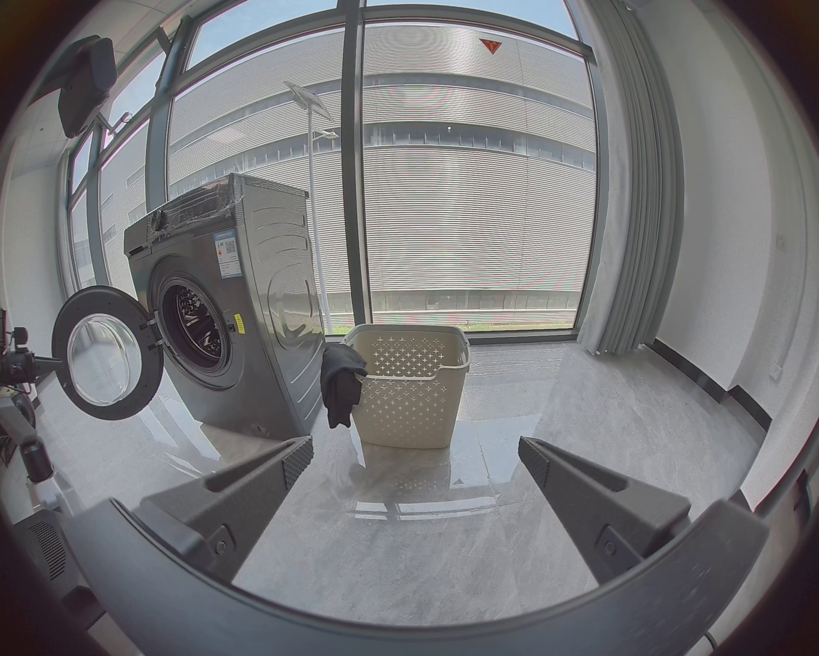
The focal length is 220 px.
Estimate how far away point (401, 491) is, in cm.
55.0
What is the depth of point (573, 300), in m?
1.31
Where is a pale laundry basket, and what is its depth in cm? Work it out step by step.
Position in the image: (416, 365)
Edges: (406, 447), (407, 324)
Size in the image = √((407 − 406)² + (447 − 324)²) = 123 px
Actual size ≈ 41.5 cm
Distance from the camera = focal length × actual size / size in the image = 220 × 41.5 / 123 = 74.2 cm
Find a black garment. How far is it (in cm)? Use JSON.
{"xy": [342, 363], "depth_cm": 52.8}
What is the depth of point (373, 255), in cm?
115.8
